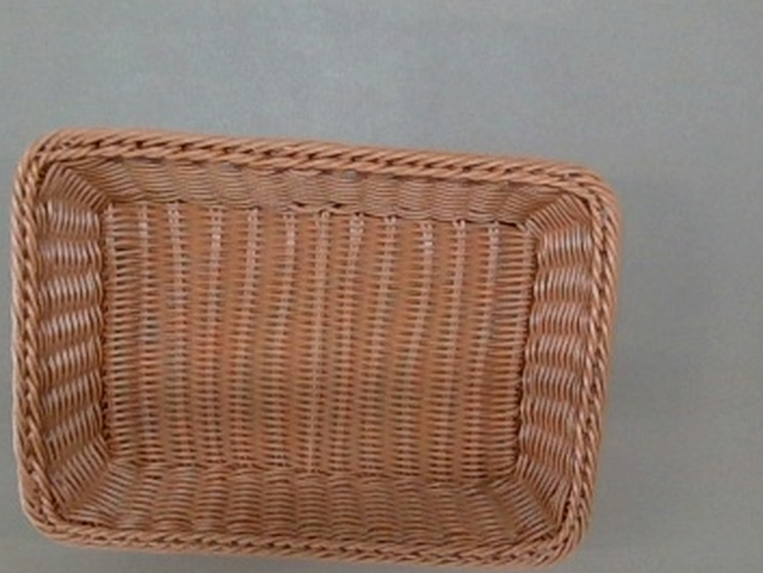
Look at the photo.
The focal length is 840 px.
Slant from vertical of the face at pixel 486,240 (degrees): 87 degrees
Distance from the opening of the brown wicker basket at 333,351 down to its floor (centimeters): 5.8 cm
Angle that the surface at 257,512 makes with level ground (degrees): 67 degrees
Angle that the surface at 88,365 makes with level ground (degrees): 66 degrees
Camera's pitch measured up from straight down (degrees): 6 degrees
